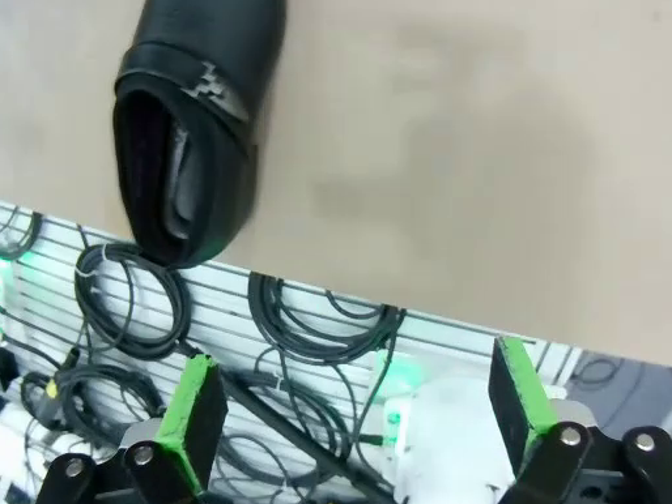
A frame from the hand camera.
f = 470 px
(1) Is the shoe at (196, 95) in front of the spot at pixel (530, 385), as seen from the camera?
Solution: No
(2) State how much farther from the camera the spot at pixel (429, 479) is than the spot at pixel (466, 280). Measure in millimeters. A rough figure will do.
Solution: 83 millimeters
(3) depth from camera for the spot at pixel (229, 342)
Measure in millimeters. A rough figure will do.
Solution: 608 millimeters
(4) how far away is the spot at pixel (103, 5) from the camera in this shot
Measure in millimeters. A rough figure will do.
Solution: 317 millimeters
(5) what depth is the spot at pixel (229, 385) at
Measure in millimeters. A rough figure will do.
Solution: 602 millimeters
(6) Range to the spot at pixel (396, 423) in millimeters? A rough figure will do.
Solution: 551 millimeters
